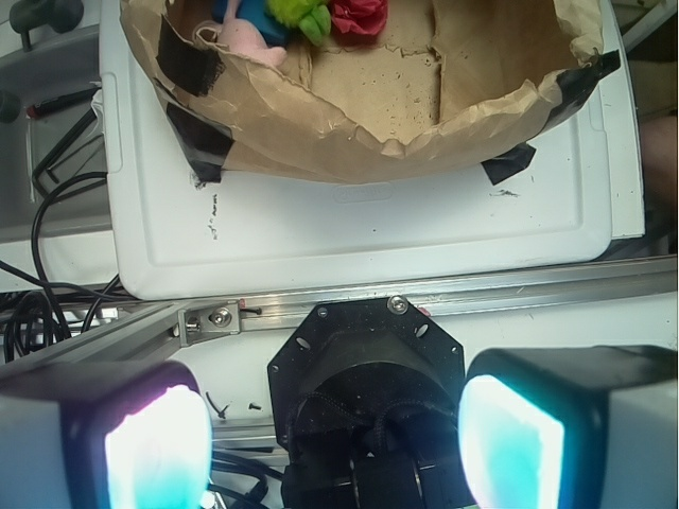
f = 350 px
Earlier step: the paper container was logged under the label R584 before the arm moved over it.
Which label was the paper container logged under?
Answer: R584
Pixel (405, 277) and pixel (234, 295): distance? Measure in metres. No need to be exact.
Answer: 0.14
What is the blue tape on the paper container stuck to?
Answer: The tape is black, and it's stuck to the paper's sides.
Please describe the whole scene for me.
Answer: A robot's gripper, with two brightly glowing fingertips, is seen from above a work area with metal rails and a black mount. Beyond it, an open brown paper container with black tape on its sides sits on a white plastic surface and holds a few colourful soft items. Black cables and a grey bin with tools are on the left.
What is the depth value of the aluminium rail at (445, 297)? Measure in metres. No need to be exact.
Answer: 0.28
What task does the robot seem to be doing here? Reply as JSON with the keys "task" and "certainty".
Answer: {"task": "probably picking soft toys from, or placing them into, an open paper container", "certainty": "low"}
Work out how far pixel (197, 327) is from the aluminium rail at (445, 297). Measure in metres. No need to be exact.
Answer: 0.20
